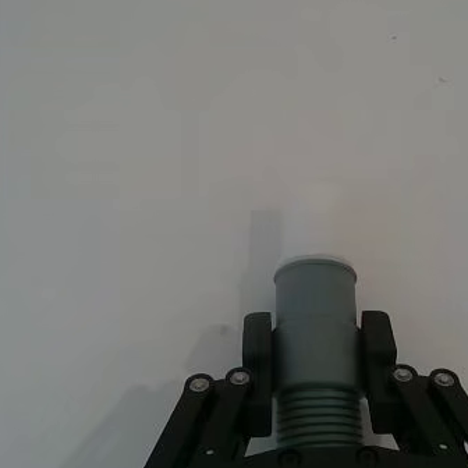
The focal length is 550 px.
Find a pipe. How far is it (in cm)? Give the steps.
Location: (315, 412)
Opposite edges: (276, 353), (357, 352)
Span in pixels = sqrt((357 - 276)^2 + (353 - 352)^2) = 81 px
Actual span ≈ 2.3 cm
Depth = focal length * actual span / span in pixels = 550 * 2.3 / 81 = 15.6 cm
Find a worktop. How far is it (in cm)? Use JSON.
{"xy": [63, 141], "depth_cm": 21.2}
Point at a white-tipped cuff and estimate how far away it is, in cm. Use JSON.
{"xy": [312, 297], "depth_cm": 15.9}
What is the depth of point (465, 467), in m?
0.104
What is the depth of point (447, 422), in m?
0.135
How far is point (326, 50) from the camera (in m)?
0.230
